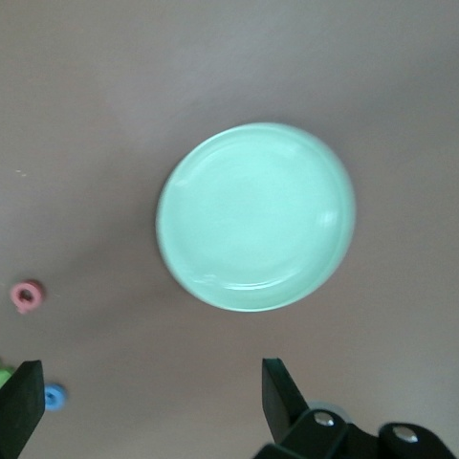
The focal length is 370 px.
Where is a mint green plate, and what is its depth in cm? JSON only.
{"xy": [256, 216], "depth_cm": 40.0}
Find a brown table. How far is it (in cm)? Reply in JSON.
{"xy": [13, 124], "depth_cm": 37.5}
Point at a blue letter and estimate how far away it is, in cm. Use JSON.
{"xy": [54, 396], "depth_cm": 45.6}
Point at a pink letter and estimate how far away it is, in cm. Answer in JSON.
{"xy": [27, 295], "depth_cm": 42.6}
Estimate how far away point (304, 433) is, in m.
0.098
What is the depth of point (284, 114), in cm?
37.6
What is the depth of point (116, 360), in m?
0.447
